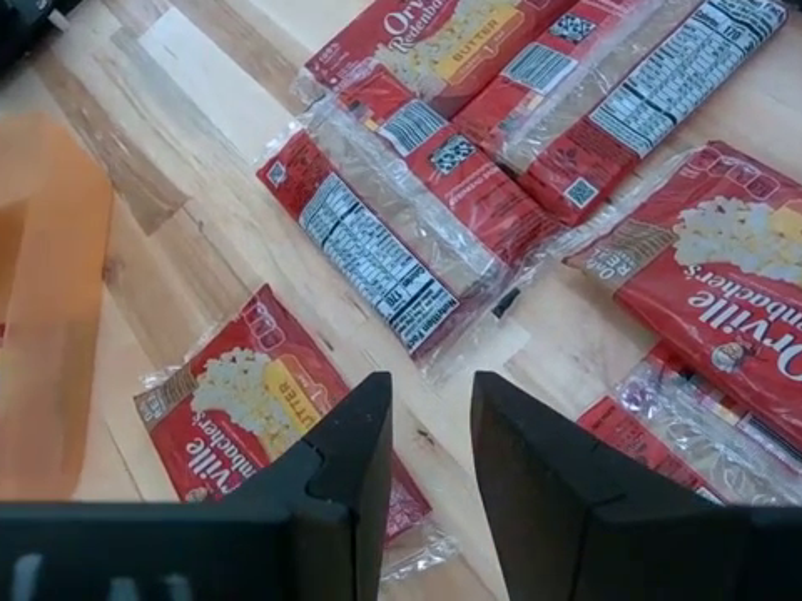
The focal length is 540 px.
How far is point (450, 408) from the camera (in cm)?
27.1
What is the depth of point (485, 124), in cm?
30.5
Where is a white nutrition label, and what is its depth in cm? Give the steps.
Position in the image: (682, 72)
Opposite edges: (665, 40), (713, 90)
Apparent size = sqrt((713 - 665)**2 + (90 - 40)**2) = 69 px
Real size ~ 3.7 cm
Distance = focal length * real size / apparent size = 540 * 3.7 / 69 = 29.0 cm
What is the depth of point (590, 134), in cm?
28.4
